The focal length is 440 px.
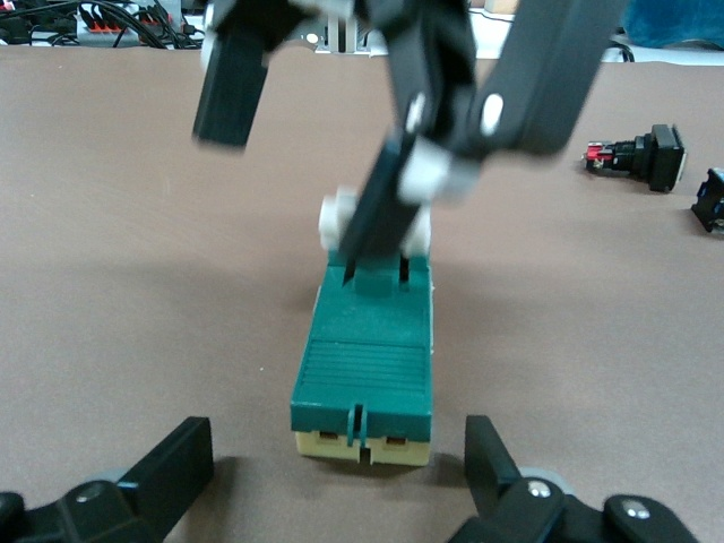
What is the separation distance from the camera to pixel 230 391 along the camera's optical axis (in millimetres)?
170

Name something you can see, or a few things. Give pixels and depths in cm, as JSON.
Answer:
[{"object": "load switch", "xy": [364, 361], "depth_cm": 14.2}]

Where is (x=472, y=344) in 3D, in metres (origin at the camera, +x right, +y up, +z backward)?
(0.047, -0.030, -0.194)

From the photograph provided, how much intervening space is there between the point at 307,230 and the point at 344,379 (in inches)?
5.64

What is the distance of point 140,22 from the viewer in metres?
0.683

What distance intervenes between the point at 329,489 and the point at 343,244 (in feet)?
0.263

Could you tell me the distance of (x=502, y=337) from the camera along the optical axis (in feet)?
0.647

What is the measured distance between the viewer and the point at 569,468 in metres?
0.149

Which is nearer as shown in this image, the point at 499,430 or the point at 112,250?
the point at 499,430

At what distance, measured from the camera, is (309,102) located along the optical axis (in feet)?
1.498

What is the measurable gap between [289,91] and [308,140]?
150 mm

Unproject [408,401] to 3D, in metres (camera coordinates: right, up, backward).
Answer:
(0.013, -0.038, -0.132)

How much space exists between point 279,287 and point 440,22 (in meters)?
0.140

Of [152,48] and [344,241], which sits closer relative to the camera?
[344,241]

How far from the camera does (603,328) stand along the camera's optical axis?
20.3cm

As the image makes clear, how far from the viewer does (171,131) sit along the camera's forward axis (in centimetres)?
38.6

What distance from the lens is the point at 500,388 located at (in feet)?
0.574

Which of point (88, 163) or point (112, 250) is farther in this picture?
point (88, 163)
